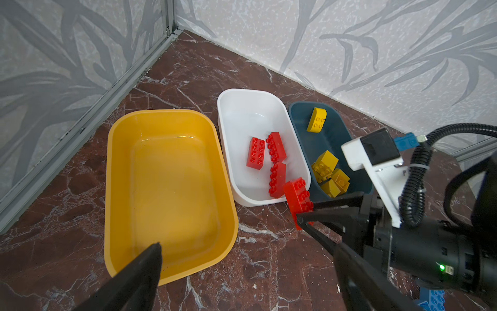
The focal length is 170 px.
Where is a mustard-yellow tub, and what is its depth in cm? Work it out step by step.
Location: (121, 188)
Edges: (170, 282), (173, 109)
Apparent size = √((173 - 170)² + (282 - 109)²) = 173 px
True size ≈ 24.6 cm
Depth = focal length × true size / apparent size = 170 × 24.6 / 173 = 24.2 cm
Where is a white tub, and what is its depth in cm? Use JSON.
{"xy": [242, 121], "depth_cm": 43.5}
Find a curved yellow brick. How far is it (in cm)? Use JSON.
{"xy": [316, 120], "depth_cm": 46.3}
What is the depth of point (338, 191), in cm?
38.8
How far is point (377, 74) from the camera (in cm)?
56.6
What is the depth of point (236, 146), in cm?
39.8
